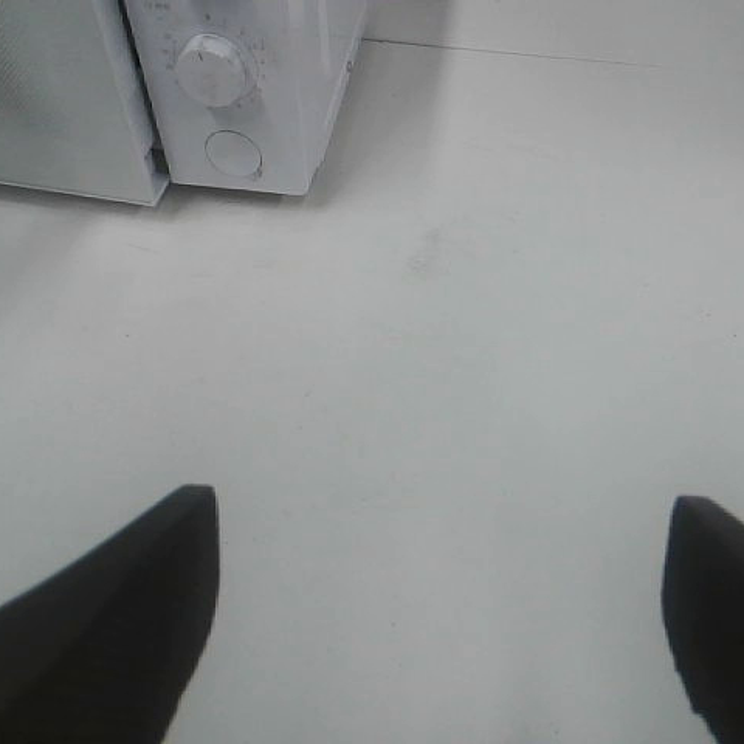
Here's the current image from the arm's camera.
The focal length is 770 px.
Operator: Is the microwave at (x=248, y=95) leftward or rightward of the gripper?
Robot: The answer is left.
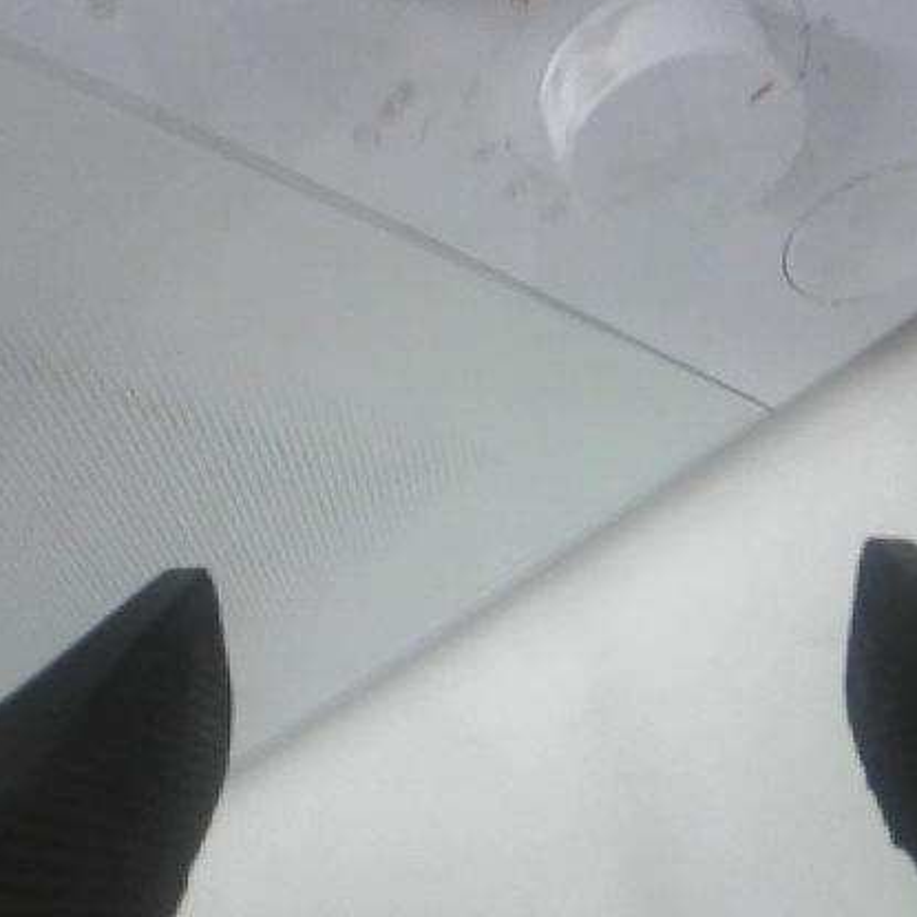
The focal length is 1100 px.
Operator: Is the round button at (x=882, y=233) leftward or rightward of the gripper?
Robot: The answer is right.
